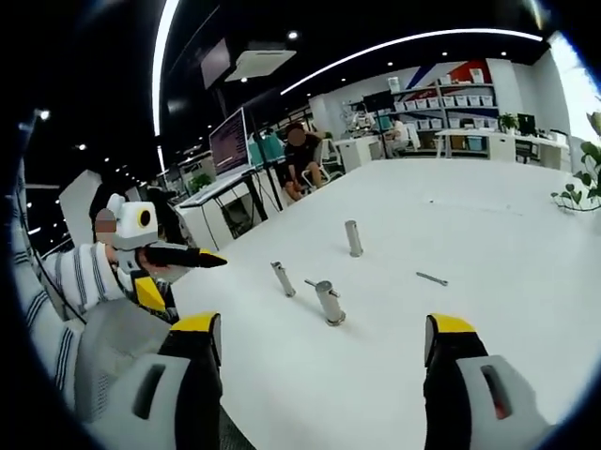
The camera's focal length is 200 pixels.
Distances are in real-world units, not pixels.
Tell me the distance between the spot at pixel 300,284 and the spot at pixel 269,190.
200.9 cm
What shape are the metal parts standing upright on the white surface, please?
Roughly cylindrical
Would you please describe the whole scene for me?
This is a wide-angle view of an indoor workspace with a dark ceiling and bright strip lights. Several small metal parts sit on a large white surface, with gripper fingers with yellow tips in the foreground. People, screens and furniture can be seen in the background.
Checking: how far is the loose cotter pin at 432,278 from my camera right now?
24.3 cm
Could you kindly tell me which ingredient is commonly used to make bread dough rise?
Yeast
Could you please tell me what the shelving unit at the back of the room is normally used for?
It is normally used for storing and organising items such as bins and boxes.
